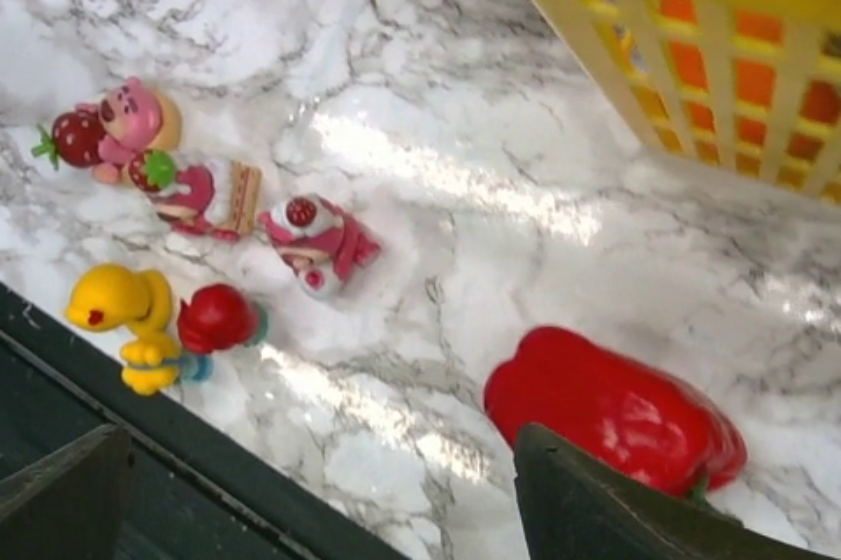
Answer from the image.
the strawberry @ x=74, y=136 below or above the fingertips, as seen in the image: Above.
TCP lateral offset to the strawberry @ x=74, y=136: Left by 139 mm.
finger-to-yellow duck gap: 247 mm.
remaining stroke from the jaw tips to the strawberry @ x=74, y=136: 246 mm.
